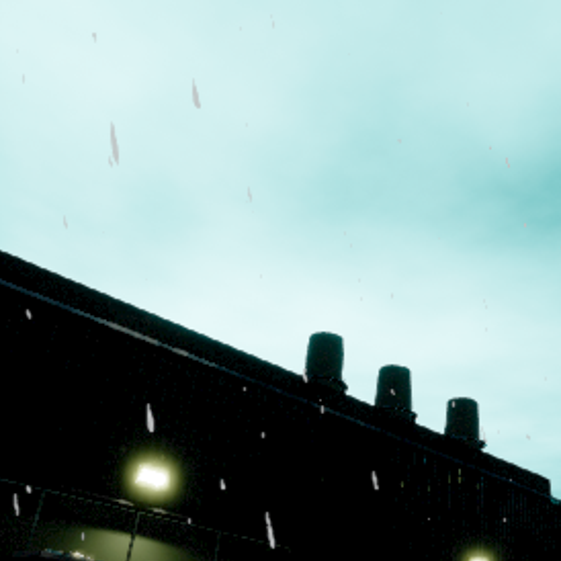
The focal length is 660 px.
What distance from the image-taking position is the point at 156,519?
10.1 meters

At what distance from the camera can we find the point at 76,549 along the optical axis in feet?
30.3

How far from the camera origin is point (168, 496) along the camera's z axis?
1023cm

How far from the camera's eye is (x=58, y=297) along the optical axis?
710 inches

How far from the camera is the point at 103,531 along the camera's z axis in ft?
31.4
